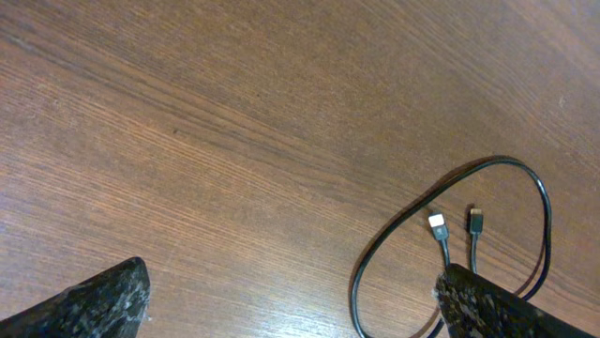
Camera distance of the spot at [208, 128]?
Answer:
About 234 millimeters from the camera.
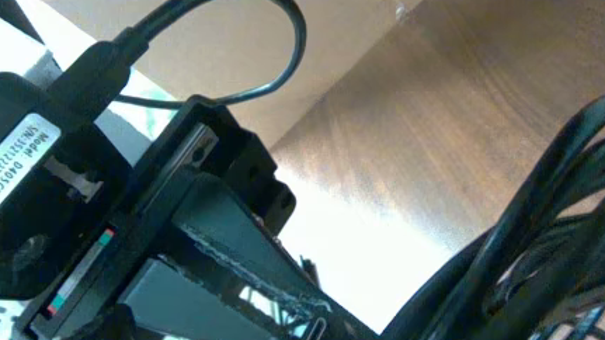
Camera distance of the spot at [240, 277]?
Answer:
About 146 millimeters from the camera.
